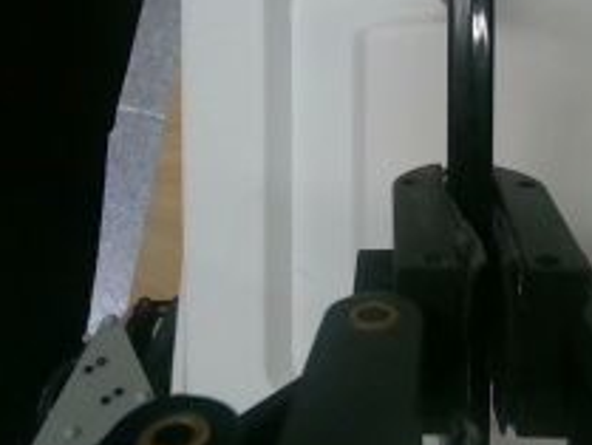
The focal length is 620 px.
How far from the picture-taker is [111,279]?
1393 mm

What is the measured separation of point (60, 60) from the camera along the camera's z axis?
1181 mm

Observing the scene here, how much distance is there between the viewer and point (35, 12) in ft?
3.660

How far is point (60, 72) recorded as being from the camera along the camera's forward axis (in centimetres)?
118.7

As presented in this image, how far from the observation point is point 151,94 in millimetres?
1320

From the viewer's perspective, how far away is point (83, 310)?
1.347m

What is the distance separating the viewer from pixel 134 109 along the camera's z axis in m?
1.349

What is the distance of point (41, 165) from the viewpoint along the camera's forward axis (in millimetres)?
1204

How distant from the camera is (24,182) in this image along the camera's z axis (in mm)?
1185
